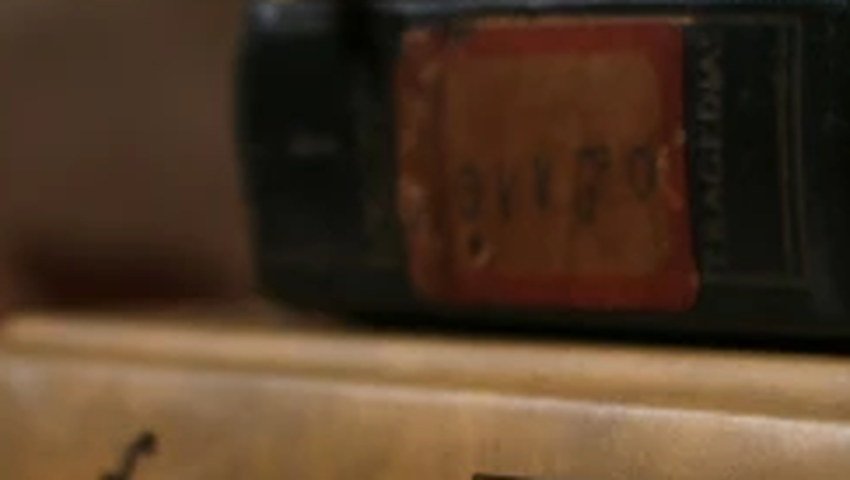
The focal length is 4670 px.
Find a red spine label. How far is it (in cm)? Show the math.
Pixel: (547, 166)
Endpoints: (400, 57), (697, 278)
Apparent size = sqrt((697 - 400)**2 + (278 - 57)**2) = 370 px
Real size ~ 2.8 cm
Distance = focal length * real size / apparent size = 4670 * 2.8 / 370 = 35.3 cm
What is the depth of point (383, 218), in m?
0.370
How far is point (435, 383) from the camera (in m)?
0.349
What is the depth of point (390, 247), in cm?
37.0
